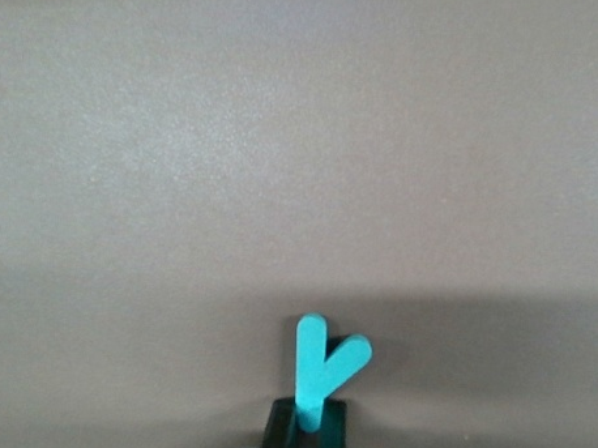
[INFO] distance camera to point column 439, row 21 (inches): 6.2
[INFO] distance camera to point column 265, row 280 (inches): 6.3
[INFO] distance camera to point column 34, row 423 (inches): 6.5
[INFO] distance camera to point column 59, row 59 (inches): 6.5
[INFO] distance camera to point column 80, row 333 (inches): 6.5
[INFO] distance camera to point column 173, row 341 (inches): 6.4
